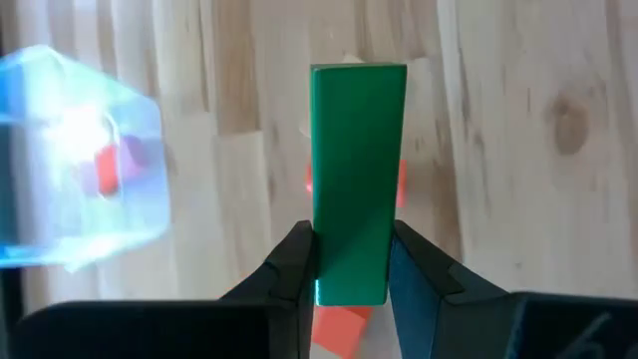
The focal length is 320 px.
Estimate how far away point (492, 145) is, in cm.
19.8
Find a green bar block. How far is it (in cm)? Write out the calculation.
Pixel: (357, 91)
Endpoints: (313, 184), (396, 184)
Size in pixels = 396 − 313 = 83 px
Physical size ≈ 2.1 cm
Depth = focal length × physical size / size in pixels = 320 × 2.1 / 83 = 8.1 cm
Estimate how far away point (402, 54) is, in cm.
21.2
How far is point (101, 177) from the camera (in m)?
0.286
